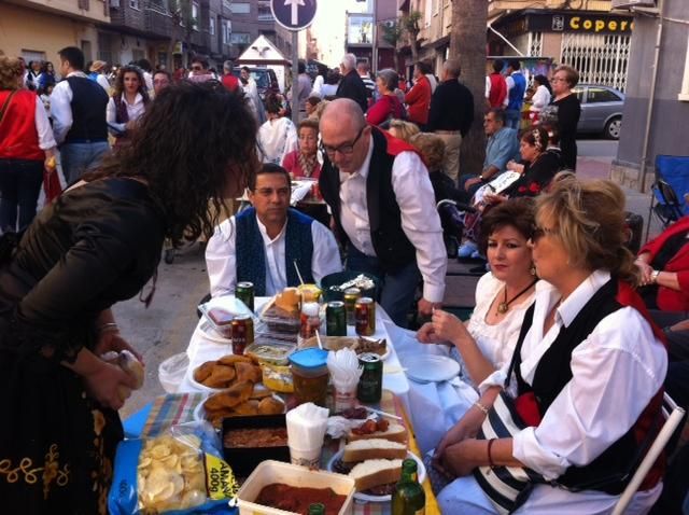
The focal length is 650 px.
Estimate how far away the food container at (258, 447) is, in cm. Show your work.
Endpoints: (222, 448), (289, 448)
Physical size ≈ 18.4 cm
Size in the image = 289 - 222 = 67 px
Distance from the camera = focal length × physical size / size in the image = 650 × 18.4 / 67 = 178.5 cm
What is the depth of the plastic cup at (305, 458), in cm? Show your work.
Endpoints: (290, 458), (320, 459)
Physical size ≈ 8.0 cm
Size in the image = √((320 - 290)² + (459 - 458)²) = 30 px
Distance from the camera = focal length × physical size / size in the image = 650 × 8.0 / 30 = 173.3 cm
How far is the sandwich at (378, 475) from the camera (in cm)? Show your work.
Endpoints: (348, 475), (402, 461)
Physical size ≈ 14.8 cm
Size in the image = √((402 - 348)² + (475 - 461)²) = 56 px
Distance from the camera = focal length × physical size / size in the image = 650 × 14.8 / 56 = 171.8 cm
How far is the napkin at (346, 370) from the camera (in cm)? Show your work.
Endpoints: (345, 347), (345, 393)
Physical size ≈ 14.8 cm
Size in the image = 393 - 347 = 46 px
Distance from the camera = focal length × physical size / size in the image = 650 × 14.8 / 46 = 209.1 cm
